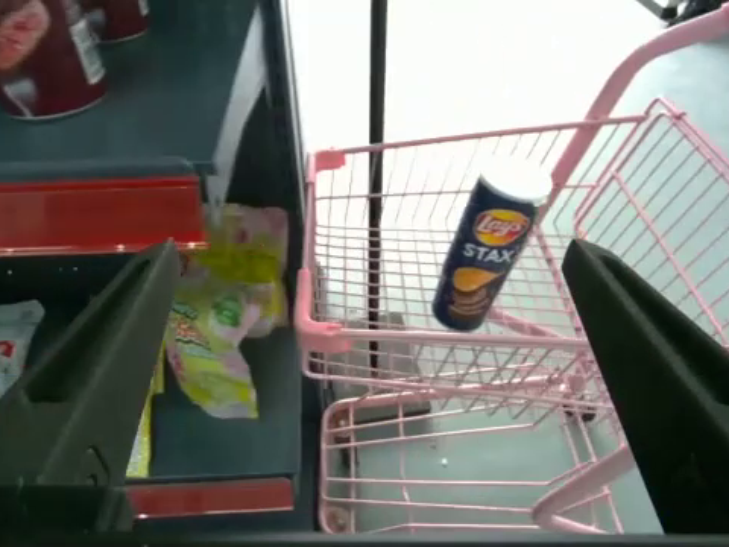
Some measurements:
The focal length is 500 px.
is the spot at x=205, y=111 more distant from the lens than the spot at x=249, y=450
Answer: No.
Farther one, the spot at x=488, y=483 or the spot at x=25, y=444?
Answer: The spot at x=488, y=483.
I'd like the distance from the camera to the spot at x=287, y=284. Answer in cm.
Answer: 63.2cm.
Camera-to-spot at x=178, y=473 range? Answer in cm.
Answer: 54.8cm.
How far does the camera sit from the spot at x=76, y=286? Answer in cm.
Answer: 70.1cm.
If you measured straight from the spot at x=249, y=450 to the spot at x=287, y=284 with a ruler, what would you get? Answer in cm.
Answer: 20.3cm.
